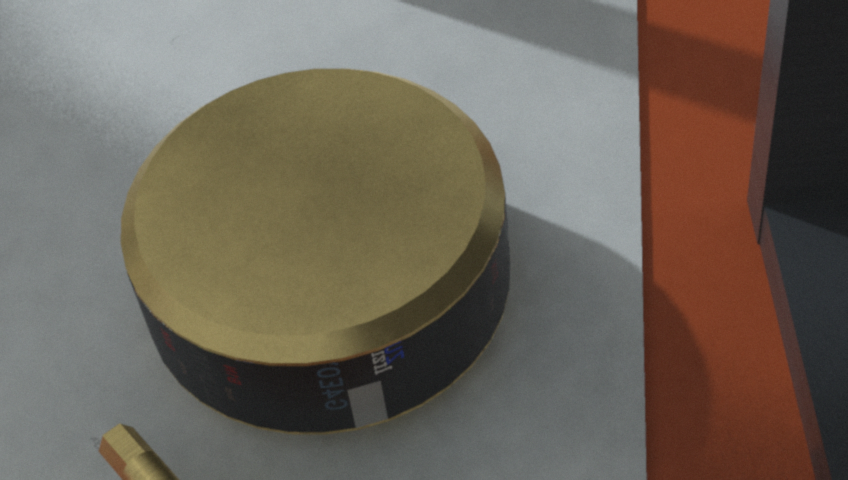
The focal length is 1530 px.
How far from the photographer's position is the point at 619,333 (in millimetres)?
345

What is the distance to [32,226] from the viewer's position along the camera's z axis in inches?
14.99

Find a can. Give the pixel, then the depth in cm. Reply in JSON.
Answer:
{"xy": [320, 249], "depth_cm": 32.2}

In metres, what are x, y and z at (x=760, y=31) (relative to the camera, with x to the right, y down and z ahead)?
(0.089, -0.055, 0.405)

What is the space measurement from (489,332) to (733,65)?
0.111 m

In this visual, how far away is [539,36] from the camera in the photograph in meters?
0.408

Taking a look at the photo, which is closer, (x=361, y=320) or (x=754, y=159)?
(x=361, y=320)

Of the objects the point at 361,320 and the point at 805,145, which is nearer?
the point at 361,320

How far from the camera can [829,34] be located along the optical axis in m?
0.309

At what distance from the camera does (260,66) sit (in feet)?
1.346

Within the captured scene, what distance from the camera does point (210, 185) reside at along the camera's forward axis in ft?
1.104

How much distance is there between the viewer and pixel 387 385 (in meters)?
0.320

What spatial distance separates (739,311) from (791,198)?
28 millimetres

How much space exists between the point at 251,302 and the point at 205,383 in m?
0.024

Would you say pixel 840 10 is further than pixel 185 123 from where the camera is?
No

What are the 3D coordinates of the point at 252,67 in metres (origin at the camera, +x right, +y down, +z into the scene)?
(-0.046, -0.046, 0.410)

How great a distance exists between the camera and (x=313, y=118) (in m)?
0.347

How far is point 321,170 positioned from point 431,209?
28mm
